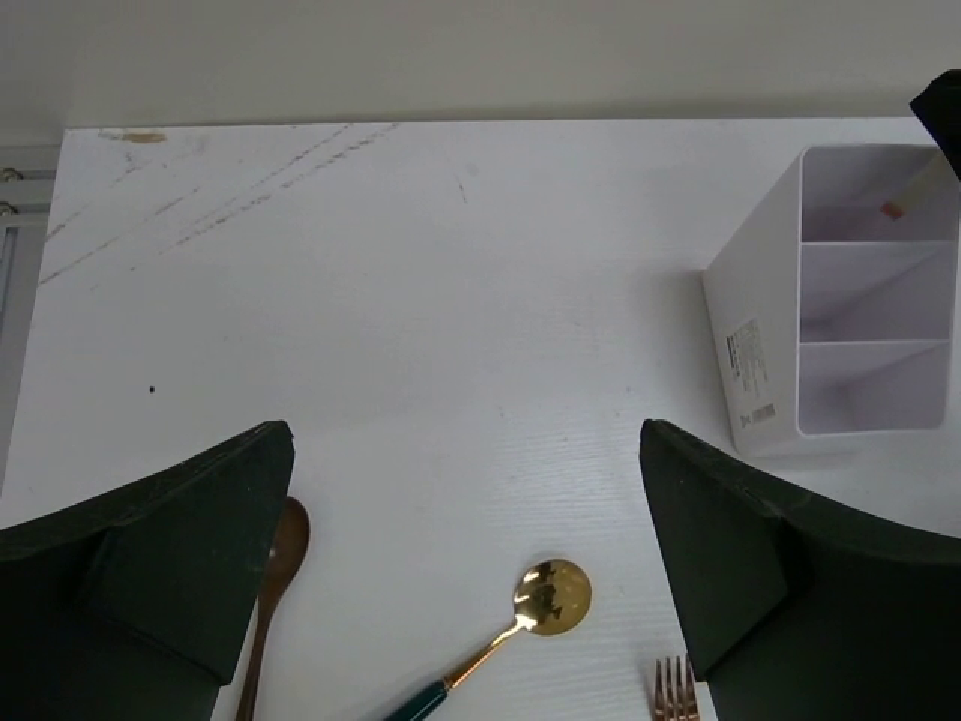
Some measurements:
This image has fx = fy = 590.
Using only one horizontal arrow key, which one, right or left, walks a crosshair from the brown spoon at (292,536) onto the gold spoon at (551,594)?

right

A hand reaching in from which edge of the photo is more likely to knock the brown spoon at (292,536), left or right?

left

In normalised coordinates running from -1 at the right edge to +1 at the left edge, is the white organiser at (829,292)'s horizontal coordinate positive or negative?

negative

